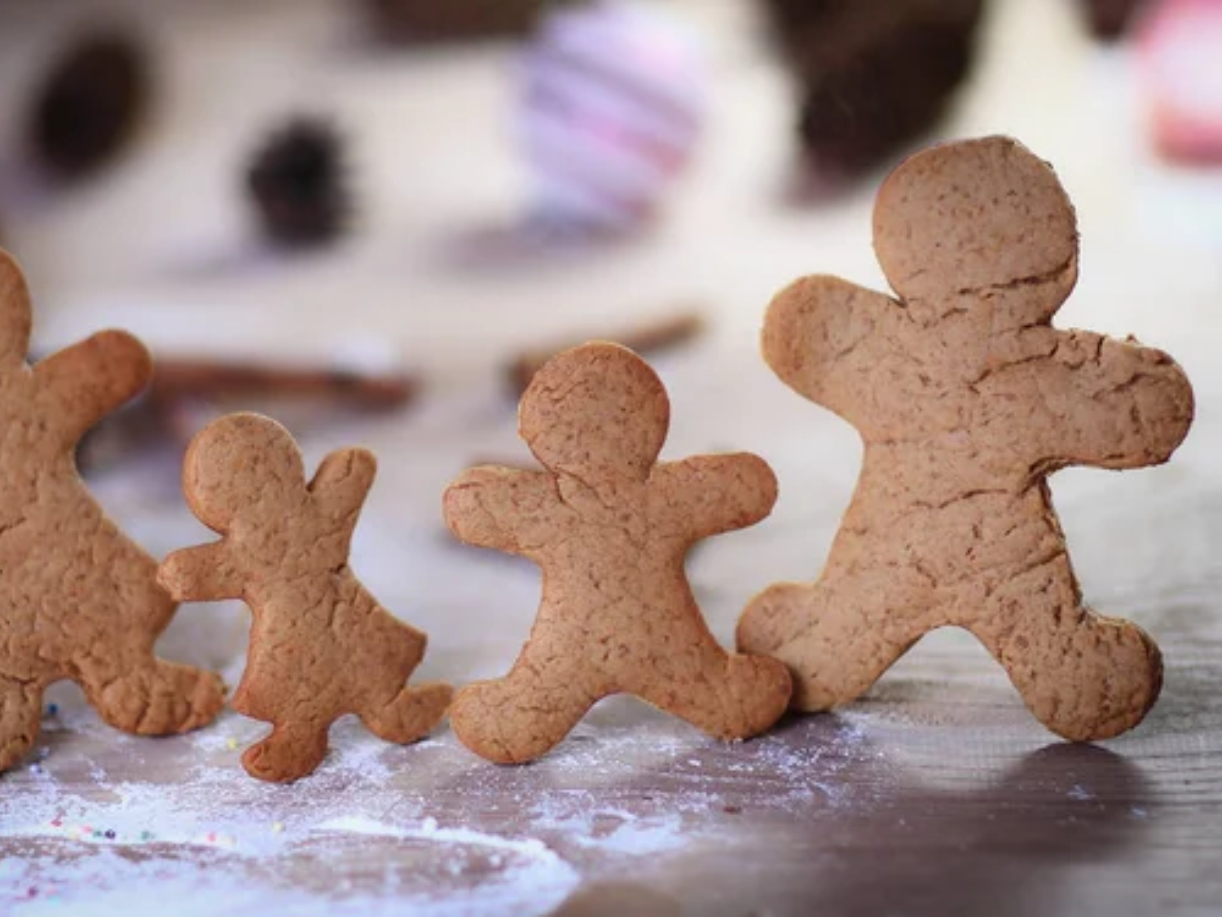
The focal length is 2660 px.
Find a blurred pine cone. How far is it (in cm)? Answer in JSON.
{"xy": [89, 106], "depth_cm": 82.9}
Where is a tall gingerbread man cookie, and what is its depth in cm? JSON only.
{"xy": [969, 446], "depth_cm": 48.1}
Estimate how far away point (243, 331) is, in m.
0.751
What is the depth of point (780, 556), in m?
0.601
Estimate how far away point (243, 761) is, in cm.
48.8
